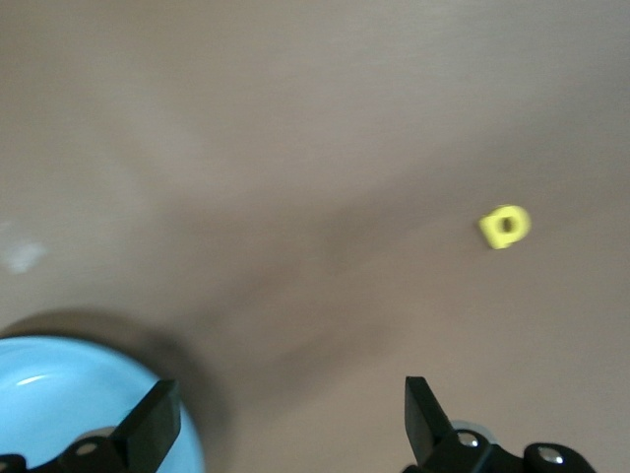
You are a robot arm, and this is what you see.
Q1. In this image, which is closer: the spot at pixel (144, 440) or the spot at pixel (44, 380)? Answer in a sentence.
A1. I'd say the spot at pixel (144, 440).

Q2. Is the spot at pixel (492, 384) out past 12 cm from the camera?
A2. yep

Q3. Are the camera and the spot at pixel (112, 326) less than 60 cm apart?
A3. yep

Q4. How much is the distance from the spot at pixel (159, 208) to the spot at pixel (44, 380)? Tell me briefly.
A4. Looks like 14.6 cm.

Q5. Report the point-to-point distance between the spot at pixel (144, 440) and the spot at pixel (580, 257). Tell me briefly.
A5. About 27.3 cm apart.

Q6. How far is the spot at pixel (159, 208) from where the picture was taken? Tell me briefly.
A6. Looks like 23.7 cm.

